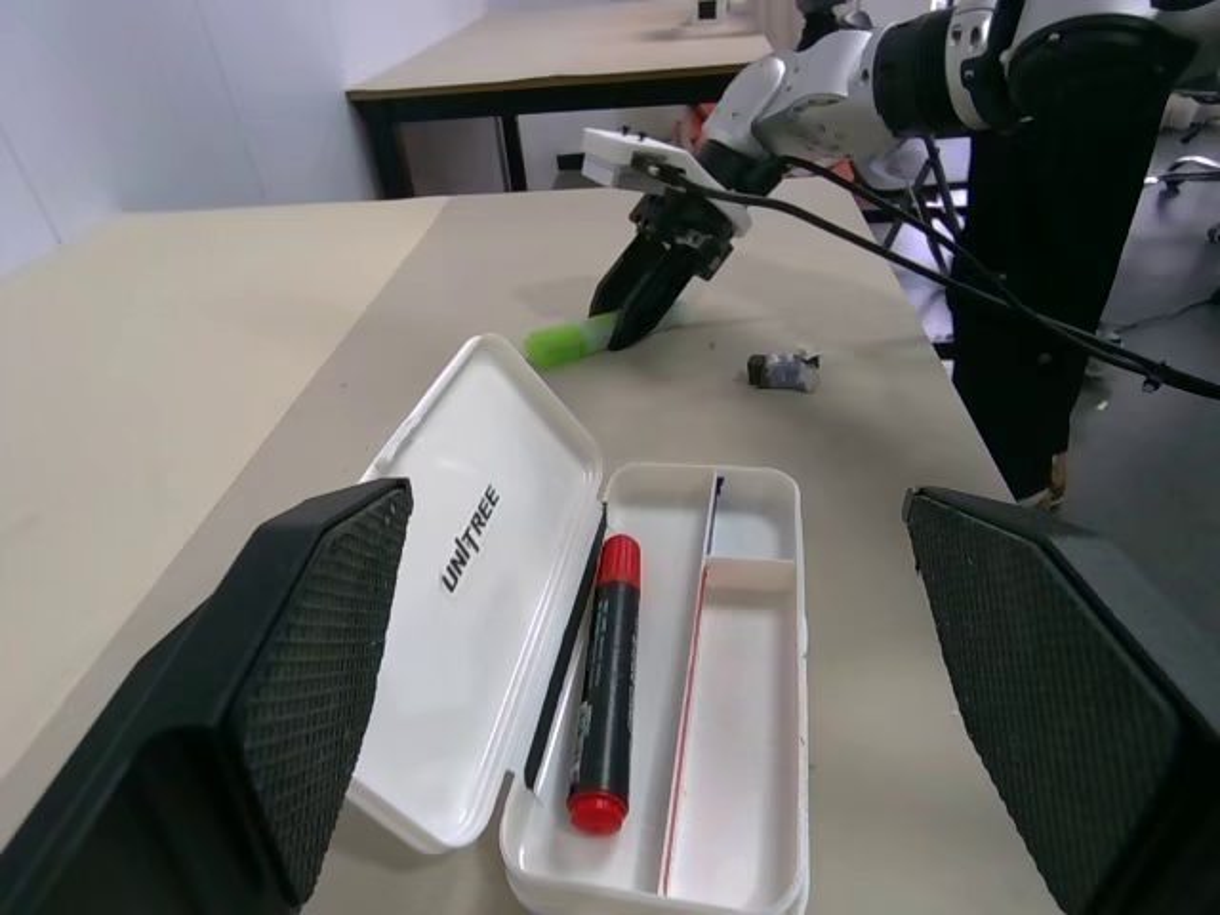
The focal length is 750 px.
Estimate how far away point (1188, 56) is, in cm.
28.7
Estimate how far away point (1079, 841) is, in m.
0.066
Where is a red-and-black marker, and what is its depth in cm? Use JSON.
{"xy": [599, 792], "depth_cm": 22.0}
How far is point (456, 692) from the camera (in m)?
0.229
